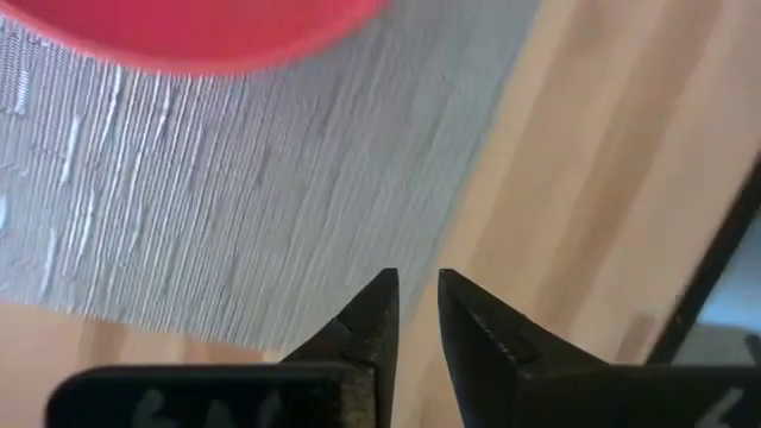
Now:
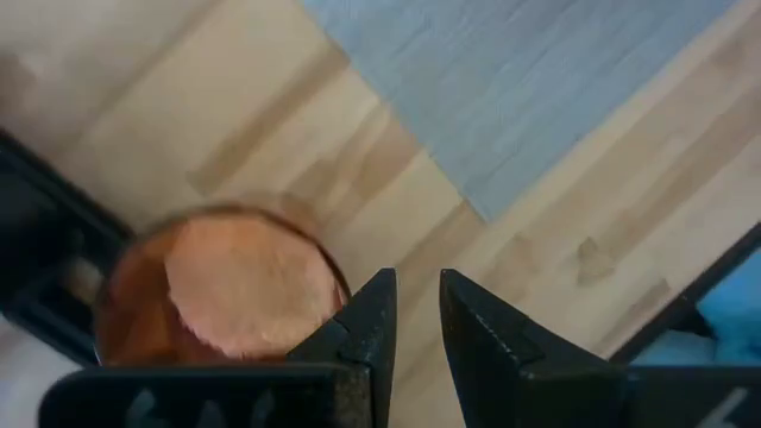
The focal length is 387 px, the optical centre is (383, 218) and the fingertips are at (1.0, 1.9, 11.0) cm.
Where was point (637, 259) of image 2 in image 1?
[594, 313]
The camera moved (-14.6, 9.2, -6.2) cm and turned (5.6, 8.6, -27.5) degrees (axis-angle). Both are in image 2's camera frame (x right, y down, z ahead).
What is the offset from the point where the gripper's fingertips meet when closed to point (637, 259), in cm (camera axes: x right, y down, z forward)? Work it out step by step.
Match in image 1: (594, 313)
Lens distortion: small
With the camera's turn undone = (594, 313) rotated by (-5.6, -8.6, 27.5) degrees = (459, 419)
Shift in x = 459 - 637 = -178 px
Pixels from centre = 459 - 383 = 76 px
Depth = (focal length × move right - pixels from centre × move ahead) / shift = (387 × (-14.6) - 76 × (-6.2)) / (-178) = (-5650.2 - (-471.2)) / (-178) = -5179 / (-178) = 29.1 cm
Right of the camera ≈ 19.3 cm
Down from the camera ≈ 3.2 cm
Offset = (right, down, depth) - fingertips = (19.3, 3.2, 29.1) - (1.0, 1.9, 11.0) = (18.3, 1.3, 18.1) cm
Between the fingers? no
